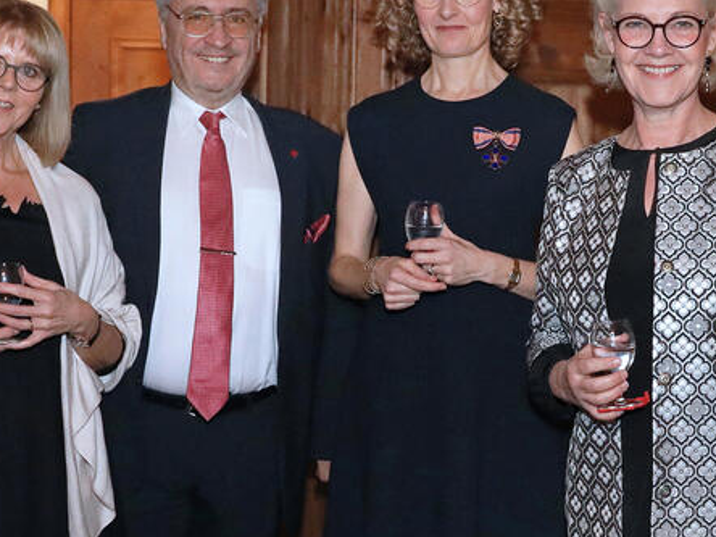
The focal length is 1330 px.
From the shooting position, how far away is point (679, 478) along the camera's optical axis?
7.53 feet

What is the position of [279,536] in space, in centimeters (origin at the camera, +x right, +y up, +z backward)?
(-19, -64, -313)

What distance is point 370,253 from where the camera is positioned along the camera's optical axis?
3071mm

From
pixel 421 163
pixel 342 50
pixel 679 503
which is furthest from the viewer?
pixel 342 50

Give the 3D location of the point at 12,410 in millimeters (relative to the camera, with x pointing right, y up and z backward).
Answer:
(-654, -268, -2471)

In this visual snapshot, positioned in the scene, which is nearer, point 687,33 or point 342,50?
point 687,33

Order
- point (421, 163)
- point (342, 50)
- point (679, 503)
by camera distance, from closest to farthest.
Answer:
point (679, 503) → point (421, 163) → point (342, 50)

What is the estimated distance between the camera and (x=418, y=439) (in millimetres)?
2731

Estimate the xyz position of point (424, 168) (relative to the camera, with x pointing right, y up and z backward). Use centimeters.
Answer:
(14, 21, -280)

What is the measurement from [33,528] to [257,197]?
0.91m

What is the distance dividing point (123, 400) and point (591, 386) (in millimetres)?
1123

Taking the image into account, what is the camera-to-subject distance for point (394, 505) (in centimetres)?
275

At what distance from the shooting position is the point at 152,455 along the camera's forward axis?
286cm

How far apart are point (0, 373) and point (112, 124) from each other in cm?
73

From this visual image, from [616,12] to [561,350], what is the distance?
0.63 metres

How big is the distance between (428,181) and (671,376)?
72cm

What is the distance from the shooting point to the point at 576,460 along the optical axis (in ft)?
8.29

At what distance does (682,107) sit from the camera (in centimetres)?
245

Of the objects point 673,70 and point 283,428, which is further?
point 283,428

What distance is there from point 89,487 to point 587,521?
97cm

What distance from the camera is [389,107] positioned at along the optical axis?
9.47 feet

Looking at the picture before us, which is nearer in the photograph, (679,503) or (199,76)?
(679,503)

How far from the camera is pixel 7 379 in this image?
8.12 ft
